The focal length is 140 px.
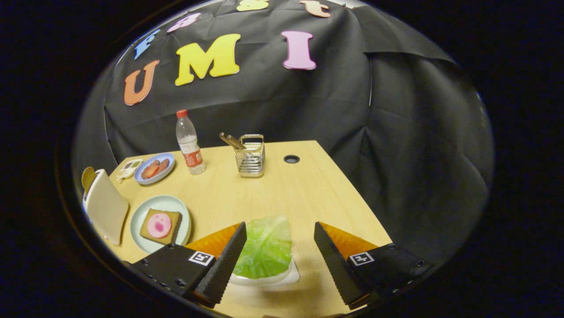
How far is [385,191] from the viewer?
0.61 meters

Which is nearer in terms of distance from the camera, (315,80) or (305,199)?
(305,199)

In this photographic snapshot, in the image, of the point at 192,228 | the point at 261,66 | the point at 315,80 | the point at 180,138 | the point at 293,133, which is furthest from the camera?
the point at 293,133

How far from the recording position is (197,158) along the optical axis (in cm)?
39.9

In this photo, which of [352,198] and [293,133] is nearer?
[352,198]

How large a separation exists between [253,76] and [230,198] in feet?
2.02

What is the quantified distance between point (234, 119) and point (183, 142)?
1.182 feet

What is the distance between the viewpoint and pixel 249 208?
0.31m

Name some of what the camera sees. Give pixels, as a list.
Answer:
- wire holder [250,157]
- light green plate [141,216]
- cream toaster [104,206]
- pink round slice [159,225]
- small white tray [293,276]
- water bottle [189,144]

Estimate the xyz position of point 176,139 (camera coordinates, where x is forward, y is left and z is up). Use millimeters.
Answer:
(613, 624, 147)

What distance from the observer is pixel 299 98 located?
649 millimetres

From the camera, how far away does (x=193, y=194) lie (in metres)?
0.33

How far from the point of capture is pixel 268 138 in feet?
2.47

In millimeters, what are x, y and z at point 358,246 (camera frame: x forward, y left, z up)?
(81, -57, -76)

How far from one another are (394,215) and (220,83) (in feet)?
3.87

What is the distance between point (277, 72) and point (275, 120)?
0.29 metres

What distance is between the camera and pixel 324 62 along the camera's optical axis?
531mm

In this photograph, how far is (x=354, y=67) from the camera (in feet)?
1.73
